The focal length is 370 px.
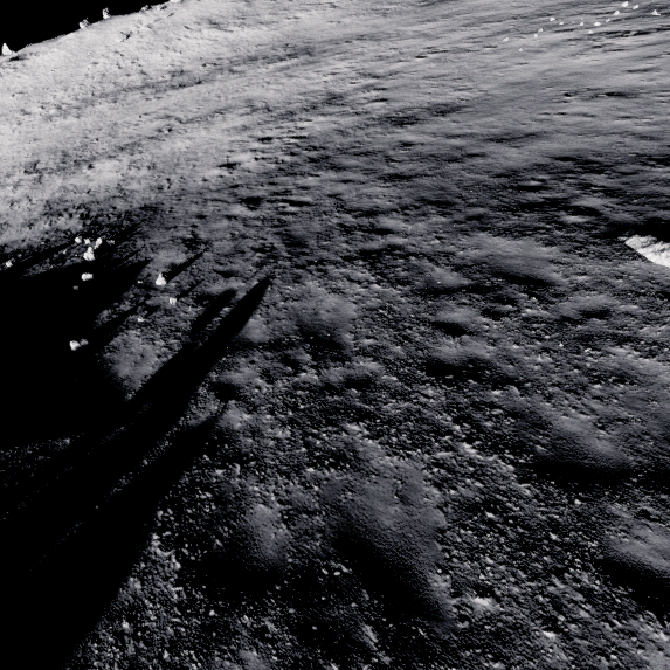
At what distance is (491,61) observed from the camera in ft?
64.0

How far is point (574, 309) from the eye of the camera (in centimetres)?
642

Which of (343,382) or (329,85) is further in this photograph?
(329,85)

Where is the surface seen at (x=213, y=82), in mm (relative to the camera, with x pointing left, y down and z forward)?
(10460, -21755, 32251)

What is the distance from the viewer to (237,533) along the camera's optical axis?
454cm

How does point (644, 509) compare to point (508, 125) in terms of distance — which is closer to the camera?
point (644, 509)

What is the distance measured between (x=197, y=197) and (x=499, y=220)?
11759mm

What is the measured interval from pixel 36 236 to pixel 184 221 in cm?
817

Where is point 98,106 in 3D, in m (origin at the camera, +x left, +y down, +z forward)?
(22.90, -22.11, 36.26)

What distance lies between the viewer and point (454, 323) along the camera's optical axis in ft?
22.2

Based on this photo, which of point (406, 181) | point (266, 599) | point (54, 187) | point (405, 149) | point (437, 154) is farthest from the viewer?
point (54, 187)

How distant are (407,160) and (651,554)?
41.1 feet

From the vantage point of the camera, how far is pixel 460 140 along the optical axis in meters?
13.4

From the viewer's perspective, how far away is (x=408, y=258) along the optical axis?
28.2 ft

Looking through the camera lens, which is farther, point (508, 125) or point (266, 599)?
point (508, 125)

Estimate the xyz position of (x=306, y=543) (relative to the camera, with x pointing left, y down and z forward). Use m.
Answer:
(0.32, 2.41, 4.32)

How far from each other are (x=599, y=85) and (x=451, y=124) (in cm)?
557

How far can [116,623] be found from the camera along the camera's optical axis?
4020mm

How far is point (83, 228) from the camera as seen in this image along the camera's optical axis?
15.5 metres

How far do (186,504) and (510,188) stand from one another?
10.5 meters

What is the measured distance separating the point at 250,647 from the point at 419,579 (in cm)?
179

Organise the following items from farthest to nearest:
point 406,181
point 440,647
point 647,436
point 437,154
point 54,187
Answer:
1. point 54,187
2. point 437,154
3. point 406,181
4. point 647,436
5. point 440,647

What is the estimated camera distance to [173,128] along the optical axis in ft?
84.1
